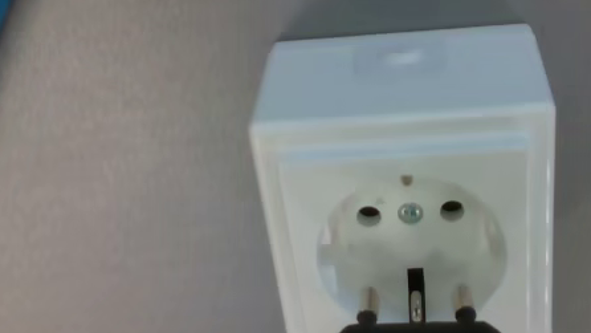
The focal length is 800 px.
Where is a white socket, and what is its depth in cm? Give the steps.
Position in the image: (428, 121)
Endpoints: (262, 199), (552, 182)
Size in pixels = sqrt((552 - 262)^2 + (199 - 182)^2) = 290 px
Physical size: about 5.8 cm
Depth = focal length * physical size / size in pixels = 800 * 5.8 / 290 = 16.0 cm
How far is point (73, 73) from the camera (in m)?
0.200
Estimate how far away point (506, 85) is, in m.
0.163
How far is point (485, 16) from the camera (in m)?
0.194
